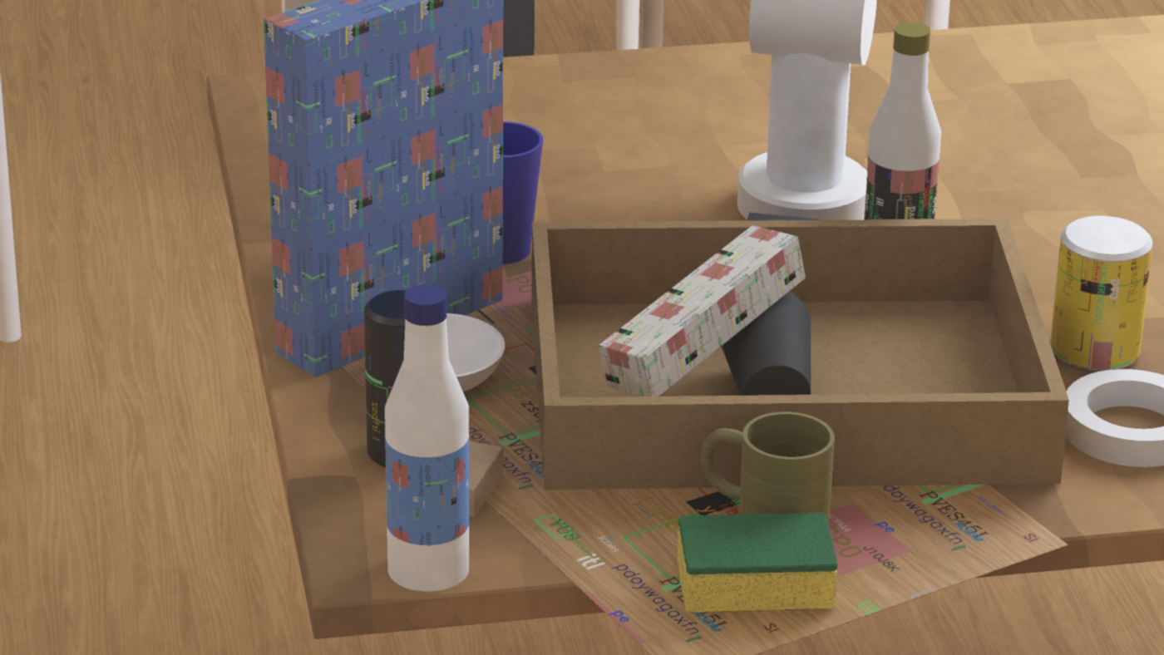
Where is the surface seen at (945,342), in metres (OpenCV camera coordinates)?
(0.302, 0.013, 2.734)

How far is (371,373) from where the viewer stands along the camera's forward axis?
2519 millimetres

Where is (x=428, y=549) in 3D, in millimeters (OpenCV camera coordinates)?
(-111, 161, 2392)

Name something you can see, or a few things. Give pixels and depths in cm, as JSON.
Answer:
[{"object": "bottle", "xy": [426, 454], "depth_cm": 235.2}, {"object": "sponge", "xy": [757, 562], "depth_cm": 237.6}]

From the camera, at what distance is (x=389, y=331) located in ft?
8.168

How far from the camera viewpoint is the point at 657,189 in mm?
2978

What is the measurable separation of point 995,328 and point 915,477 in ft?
0.849

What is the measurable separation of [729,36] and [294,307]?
2201 mm

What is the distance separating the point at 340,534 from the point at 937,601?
46.81 inches

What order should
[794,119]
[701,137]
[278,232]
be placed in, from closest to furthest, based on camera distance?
[278,232]
[794,119]
[701,137]

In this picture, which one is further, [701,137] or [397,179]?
[701,137]

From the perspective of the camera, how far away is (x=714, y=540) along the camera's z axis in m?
2.400

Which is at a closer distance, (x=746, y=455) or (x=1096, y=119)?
(x=746, y=455)

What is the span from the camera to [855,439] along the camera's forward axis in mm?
2522

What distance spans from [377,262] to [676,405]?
1.031 feet

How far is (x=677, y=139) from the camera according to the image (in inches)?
120.85

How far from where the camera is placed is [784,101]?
9.409ft

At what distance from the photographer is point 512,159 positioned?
2.791m
